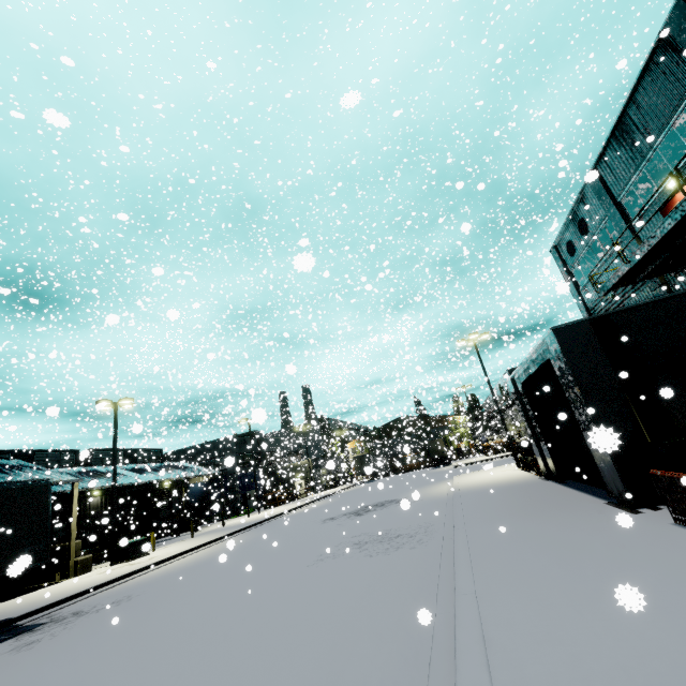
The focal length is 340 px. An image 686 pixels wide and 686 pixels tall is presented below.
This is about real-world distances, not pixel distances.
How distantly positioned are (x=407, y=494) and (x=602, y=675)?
23438 mm

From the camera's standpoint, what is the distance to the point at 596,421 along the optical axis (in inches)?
357

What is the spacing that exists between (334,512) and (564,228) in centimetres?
2586

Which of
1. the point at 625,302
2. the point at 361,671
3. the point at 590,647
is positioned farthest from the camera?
the point at 625,302

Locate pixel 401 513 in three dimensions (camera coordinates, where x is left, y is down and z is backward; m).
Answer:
(-2.94, 8.60, -17.25)

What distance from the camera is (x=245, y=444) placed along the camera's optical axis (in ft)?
167

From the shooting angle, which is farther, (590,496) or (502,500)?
(502,500)

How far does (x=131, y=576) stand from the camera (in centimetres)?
1628

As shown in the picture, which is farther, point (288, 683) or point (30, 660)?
point (30, 660)

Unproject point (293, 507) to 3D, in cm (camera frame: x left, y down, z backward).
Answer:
(488, 1611, -3359)

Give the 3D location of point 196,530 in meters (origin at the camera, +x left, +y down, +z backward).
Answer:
(13.84, 17.69, -32.44)

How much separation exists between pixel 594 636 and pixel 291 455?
64.1m

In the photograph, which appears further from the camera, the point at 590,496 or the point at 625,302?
the point at 625,302

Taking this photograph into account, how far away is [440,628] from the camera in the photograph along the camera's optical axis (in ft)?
17.2

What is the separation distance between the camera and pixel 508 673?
363 centimetres

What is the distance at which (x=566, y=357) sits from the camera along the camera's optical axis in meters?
9.71

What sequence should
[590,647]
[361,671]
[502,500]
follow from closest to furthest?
[590,647] → [361,671] → [502,500]

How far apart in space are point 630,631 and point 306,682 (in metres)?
4.14

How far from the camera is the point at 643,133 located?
15227 mm

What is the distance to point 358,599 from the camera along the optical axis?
7340mm

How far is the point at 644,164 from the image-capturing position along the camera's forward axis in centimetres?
1577

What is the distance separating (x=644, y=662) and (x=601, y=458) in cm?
727

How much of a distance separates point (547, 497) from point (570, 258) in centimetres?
1967
